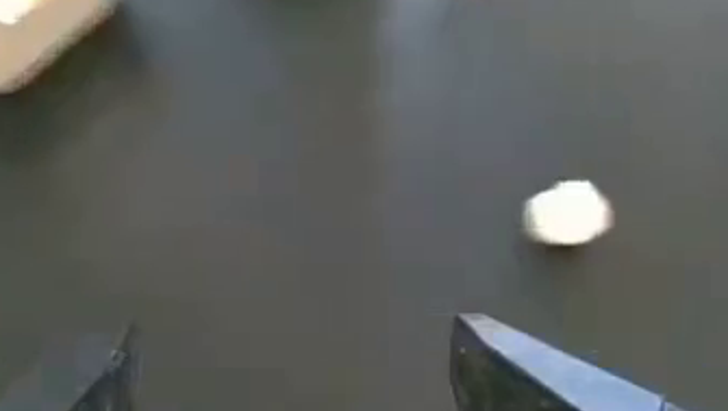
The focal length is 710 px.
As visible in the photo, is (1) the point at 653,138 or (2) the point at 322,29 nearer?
(1) the point at 653,138

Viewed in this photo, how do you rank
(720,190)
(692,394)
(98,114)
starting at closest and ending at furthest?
1. (692,394)
2. (720,190)
3. (98,114)

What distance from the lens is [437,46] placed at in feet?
1.480

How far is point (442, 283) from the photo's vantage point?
0.376 meters

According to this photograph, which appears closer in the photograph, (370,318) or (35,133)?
(370,318)

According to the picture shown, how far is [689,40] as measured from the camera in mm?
445

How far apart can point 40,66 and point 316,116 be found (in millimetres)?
197

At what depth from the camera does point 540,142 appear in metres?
0.415

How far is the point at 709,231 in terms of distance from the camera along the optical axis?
387mm

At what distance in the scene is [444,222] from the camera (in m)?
0.393

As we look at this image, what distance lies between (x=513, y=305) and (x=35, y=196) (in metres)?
0.283

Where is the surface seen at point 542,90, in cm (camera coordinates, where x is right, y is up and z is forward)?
(10.0, 6.6, 43.2)

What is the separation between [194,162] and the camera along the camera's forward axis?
417 millimetres

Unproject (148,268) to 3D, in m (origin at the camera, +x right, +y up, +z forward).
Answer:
(-0.121, -0.035, 0.384)

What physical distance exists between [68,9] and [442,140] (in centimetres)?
25.6

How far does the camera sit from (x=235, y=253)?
388 millimetres

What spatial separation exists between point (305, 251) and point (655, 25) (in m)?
0.248

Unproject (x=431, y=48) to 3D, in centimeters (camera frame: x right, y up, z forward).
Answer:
(3.9, 9.6, 45.0)

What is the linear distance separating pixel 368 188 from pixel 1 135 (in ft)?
0.792

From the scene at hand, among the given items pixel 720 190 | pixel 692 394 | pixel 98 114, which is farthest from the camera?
pixel 98 114

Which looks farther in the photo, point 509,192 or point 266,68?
point 266,68

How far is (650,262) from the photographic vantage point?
0.380 m

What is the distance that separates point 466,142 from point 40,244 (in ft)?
0.834
